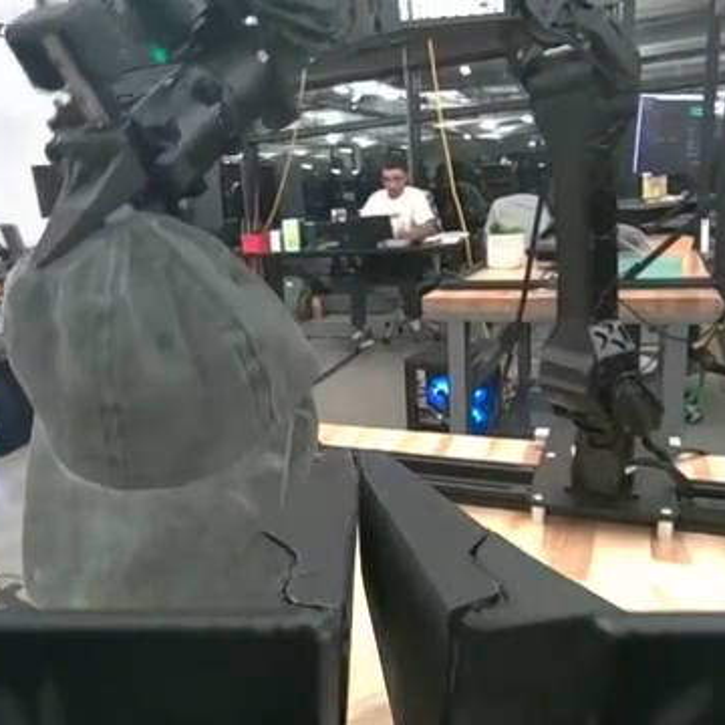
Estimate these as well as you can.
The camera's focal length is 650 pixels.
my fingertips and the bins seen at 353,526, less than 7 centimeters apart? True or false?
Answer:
True
